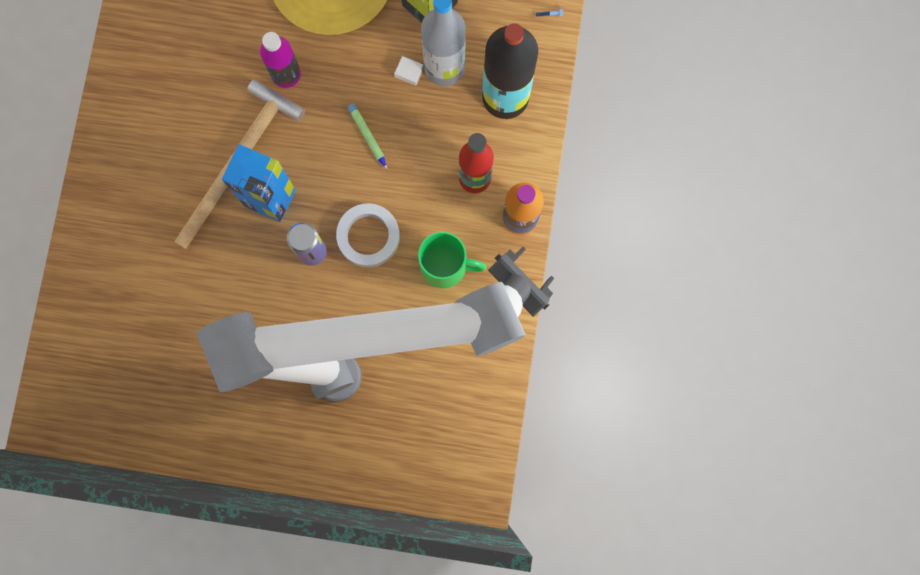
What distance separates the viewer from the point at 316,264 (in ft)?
6.465

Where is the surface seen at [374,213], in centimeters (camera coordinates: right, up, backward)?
(-15.4, 13.5, -197.1)

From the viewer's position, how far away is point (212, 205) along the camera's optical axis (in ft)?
6.487

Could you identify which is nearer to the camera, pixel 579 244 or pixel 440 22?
pixel 440 22

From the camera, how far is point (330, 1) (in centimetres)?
205.3

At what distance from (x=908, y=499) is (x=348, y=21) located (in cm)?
171.7

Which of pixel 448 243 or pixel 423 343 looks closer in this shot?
pixel 423 343

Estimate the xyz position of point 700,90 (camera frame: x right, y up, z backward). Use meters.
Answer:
(0.607, 0.496, -2.747)

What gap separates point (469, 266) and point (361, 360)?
25.8 centimetres

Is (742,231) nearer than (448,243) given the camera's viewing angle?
No

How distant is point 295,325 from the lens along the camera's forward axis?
1.287 m

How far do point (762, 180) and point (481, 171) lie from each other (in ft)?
3.665

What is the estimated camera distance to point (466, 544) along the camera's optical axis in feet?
4.739

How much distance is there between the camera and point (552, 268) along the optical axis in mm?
2676

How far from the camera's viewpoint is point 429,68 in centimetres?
197.0

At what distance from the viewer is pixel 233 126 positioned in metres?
2.020

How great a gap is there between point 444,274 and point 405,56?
16.65 inches
